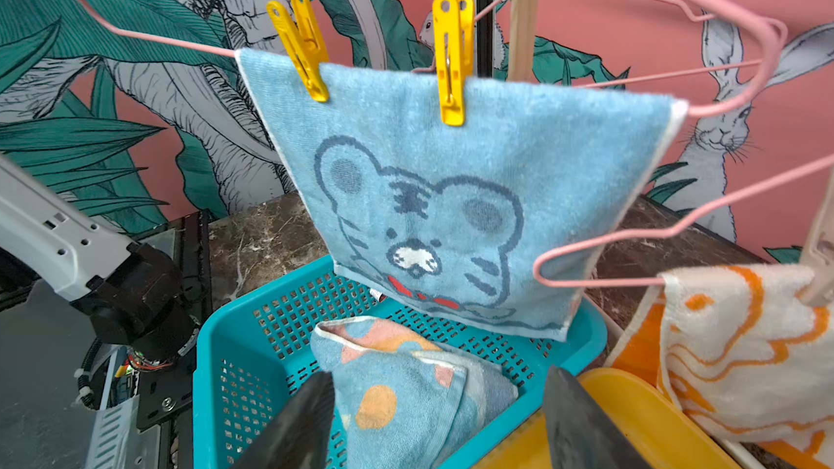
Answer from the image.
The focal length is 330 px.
<question>Would the part of the yellow tray at [670, 441] be in the half of this photo touching the neighbouring image if the neighbour went on the left?</question>
<answer>no</answer>
<question>For someone standing in front of the camera and facing it, is the teal basket at [257, 362] to their right or left?</question>
<answer>right</answer>
<question>If the left half of the photo were blacked out, could you still see the part of the teal basket at [257, 362]?</question>
<answer>no</answer>
